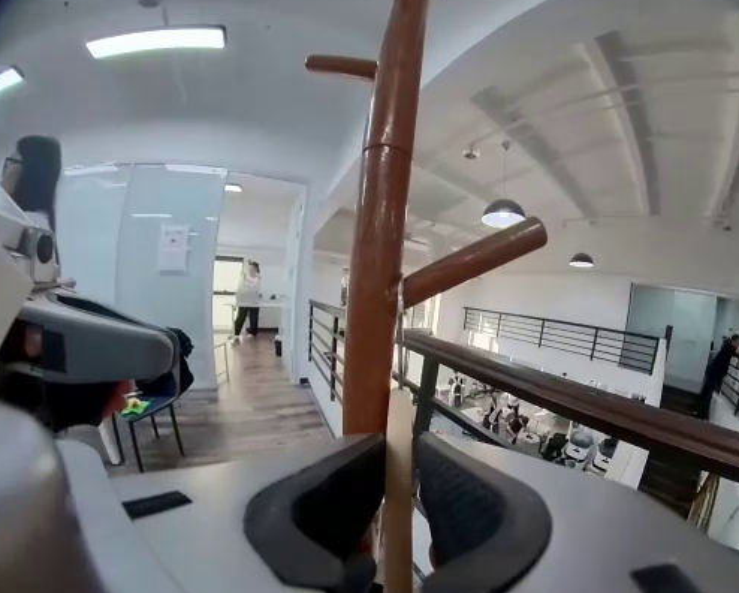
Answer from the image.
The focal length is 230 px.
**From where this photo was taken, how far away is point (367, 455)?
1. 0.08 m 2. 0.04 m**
1

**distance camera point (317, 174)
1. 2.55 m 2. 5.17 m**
1

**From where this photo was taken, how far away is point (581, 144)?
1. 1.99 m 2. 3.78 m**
1

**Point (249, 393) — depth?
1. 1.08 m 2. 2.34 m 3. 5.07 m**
2

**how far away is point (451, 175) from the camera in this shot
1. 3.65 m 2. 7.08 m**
1

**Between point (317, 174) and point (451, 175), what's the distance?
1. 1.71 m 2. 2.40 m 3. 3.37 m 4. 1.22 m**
2

